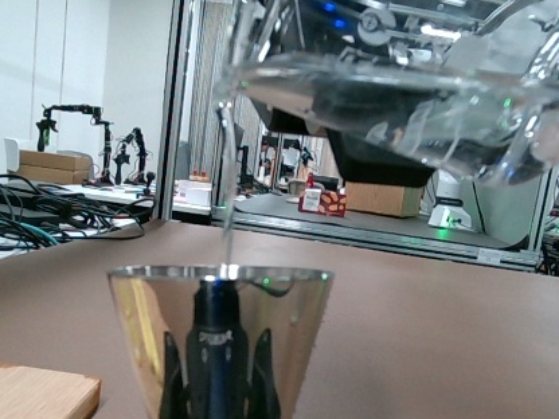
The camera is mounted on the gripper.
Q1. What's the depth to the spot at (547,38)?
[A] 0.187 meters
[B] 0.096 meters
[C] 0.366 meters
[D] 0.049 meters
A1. [A] 0.187 meters

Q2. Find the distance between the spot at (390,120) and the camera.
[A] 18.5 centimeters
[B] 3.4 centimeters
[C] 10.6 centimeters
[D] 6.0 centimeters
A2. [A] 18.5 centimeters

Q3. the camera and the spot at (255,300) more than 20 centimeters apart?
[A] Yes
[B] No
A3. [B] No

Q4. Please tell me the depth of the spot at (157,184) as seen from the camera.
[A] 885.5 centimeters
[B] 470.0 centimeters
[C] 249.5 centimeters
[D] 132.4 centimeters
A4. [D] 132.4 centimeters

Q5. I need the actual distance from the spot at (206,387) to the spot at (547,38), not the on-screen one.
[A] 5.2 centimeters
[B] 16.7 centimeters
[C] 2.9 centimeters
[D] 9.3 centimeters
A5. [B] 16.7 centimeters

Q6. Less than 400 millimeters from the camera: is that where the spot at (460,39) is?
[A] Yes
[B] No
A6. [A] Yes

